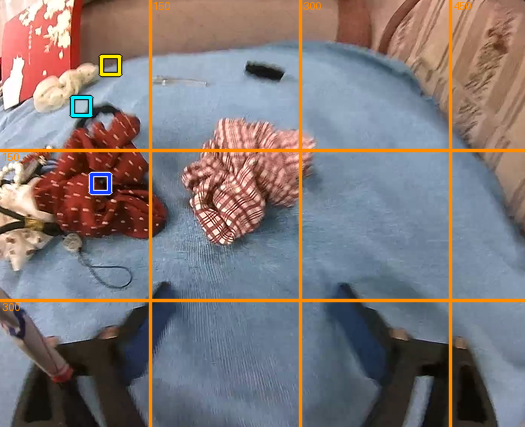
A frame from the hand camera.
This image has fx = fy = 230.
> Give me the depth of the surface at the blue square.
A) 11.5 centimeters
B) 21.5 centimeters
A
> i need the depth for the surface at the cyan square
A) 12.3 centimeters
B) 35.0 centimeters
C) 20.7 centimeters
C
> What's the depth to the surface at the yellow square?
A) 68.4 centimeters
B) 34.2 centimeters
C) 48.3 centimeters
B
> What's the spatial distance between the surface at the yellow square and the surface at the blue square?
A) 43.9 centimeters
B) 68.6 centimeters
A
